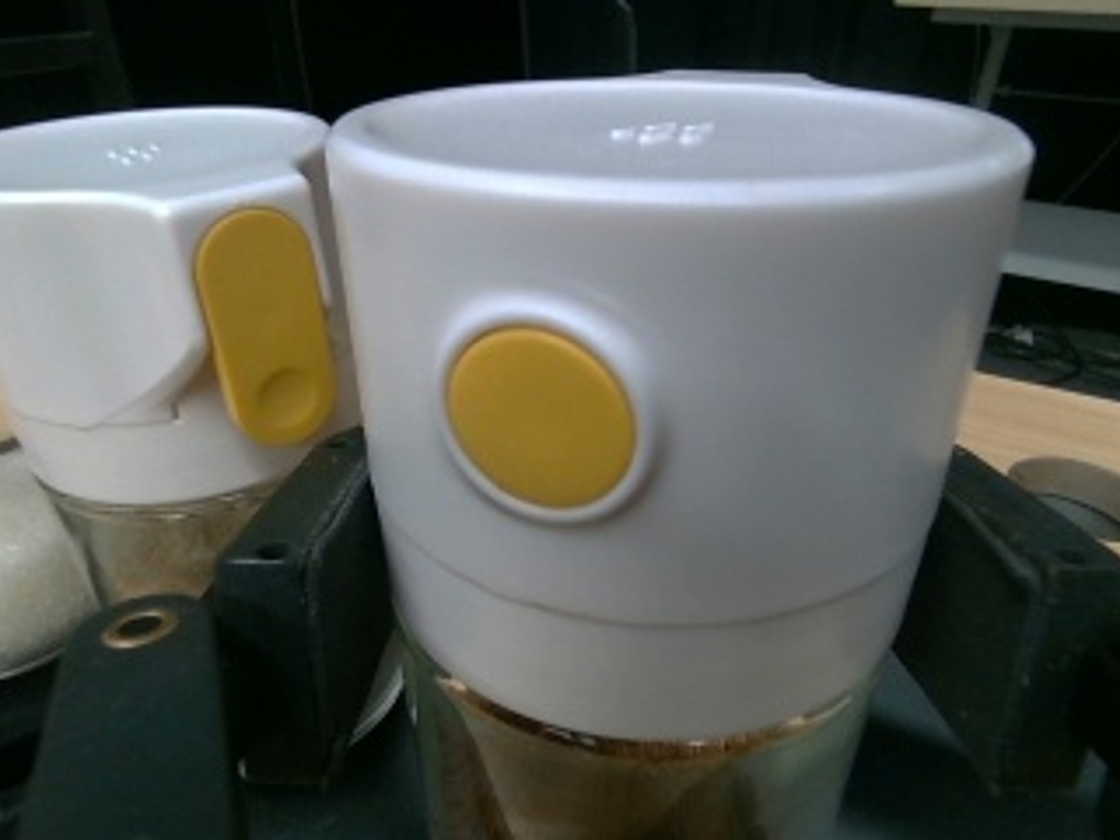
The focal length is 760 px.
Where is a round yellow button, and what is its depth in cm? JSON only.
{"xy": [537, 400], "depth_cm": 4.5}
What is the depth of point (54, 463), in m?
0.115
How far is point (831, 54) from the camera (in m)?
1.646
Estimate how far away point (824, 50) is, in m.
1.645
